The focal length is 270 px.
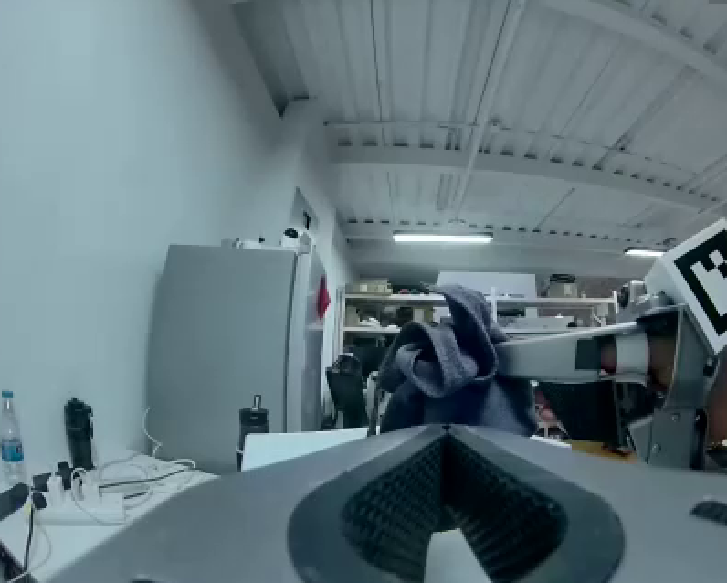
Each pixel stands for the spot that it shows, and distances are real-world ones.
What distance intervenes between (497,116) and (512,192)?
3.813ft

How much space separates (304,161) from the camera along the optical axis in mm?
1835

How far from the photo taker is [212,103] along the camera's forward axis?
118.2 cm

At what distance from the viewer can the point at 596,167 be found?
1920 millimetres

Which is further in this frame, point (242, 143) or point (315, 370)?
point (242, 143)

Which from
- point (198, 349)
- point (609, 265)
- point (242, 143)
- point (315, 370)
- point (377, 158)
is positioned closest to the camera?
point (198, 349)

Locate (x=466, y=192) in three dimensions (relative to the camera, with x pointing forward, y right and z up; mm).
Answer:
(2864, 1123, 1137)

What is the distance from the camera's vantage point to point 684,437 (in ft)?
0.255

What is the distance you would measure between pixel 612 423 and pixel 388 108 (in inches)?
92.19

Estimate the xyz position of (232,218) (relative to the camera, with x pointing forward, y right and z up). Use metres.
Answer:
(1.515, -0.729, 0.393)

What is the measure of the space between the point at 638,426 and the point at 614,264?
5.035 metres

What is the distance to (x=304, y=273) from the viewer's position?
37.69 inches

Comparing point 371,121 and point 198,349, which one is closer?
point 198,349

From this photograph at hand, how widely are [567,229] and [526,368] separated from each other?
13.883 feet

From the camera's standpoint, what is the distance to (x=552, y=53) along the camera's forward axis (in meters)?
1.111

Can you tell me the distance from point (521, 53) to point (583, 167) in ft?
4.722

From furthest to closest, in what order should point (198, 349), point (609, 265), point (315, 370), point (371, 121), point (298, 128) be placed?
point (609, 265), point (371, 121), point (298, 128), point (315, 370), point (198, 349)

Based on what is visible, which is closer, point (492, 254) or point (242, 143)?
point (242, 143)

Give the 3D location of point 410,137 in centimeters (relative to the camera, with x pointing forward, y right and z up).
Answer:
(219.4, 34.7, 132.9)

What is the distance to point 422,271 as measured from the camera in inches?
163.80

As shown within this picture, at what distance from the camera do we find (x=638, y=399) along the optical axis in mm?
116

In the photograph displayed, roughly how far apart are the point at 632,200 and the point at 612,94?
177.3cm

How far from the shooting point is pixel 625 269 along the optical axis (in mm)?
3213
